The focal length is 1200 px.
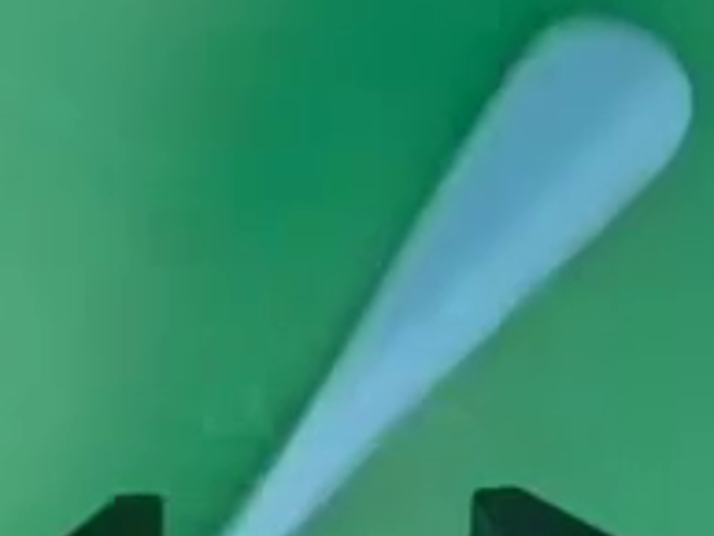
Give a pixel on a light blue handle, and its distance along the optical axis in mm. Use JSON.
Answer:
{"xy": [445, 304], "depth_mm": 151}

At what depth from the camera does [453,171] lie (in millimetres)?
146

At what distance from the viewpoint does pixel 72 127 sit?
5.71 inches

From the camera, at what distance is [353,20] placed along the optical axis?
0.141m

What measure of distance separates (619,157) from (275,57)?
1.63 inches

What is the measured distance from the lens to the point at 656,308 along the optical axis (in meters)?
0.154

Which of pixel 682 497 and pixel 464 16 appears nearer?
pixel 464 16

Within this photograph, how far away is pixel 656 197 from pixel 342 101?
39mm

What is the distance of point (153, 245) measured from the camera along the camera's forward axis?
0.150m

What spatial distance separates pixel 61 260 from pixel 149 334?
15 mm

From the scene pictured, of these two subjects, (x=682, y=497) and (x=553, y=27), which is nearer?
(x=553, y=27)

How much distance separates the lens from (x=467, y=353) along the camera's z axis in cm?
15.5

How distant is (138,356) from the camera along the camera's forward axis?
0.509ft

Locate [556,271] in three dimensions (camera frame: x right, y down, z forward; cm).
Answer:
(2.4, 0.1, 15.2)

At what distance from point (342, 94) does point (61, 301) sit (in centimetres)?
4.5

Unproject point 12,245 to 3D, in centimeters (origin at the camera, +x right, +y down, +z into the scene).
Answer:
(-4.4, -0.3, 15.0)

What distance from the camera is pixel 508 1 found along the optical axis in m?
0.141
